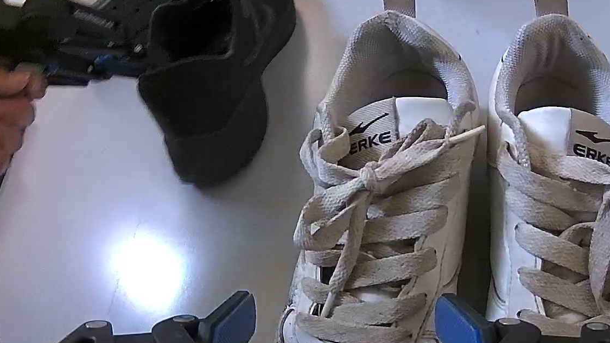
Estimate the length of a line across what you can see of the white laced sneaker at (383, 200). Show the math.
Physical size ≈ 6.6 cm
Opposite edges: (315, 192), (466, 210)
Size in the image = √((466 − 315)² + (210 − 192)²) = 152 px
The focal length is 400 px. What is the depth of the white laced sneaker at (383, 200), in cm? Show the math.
Depth = focal length × physical size ÷ size in the image = 400 × 6.6 ÷ 152 = 17.4 cm
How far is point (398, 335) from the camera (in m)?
0.164
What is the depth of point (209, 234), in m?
0.310
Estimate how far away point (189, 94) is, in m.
0.270
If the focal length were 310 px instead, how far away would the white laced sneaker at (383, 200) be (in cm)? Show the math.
Depth = focal length × physical size ÷ size in the image = 310 × 6.6 ÷ 152 = 13.5 cm
